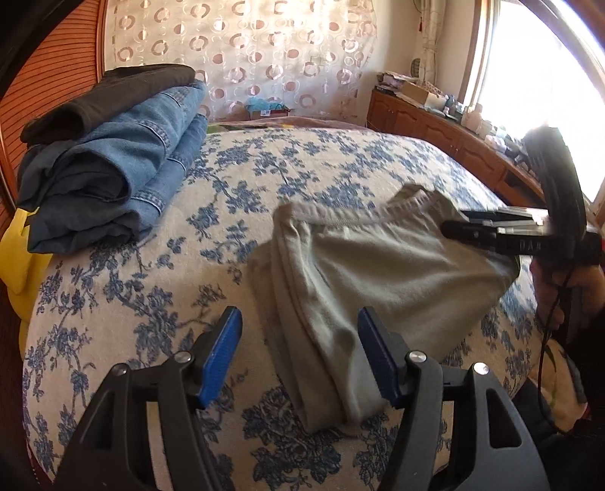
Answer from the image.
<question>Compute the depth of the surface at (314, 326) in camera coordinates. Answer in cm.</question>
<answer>10.9</answer>
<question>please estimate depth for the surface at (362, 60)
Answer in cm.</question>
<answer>152.8</answer>
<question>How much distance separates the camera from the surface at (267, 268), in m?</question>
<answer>0.157</answer>
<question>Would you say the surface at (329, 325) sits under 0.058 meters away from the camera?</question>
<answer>no</answer>
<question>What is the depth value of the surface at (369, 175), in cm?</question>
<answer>28.1</answer>
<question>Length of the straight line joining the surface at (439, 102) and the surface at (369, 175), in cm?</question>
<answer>178.8</answer>
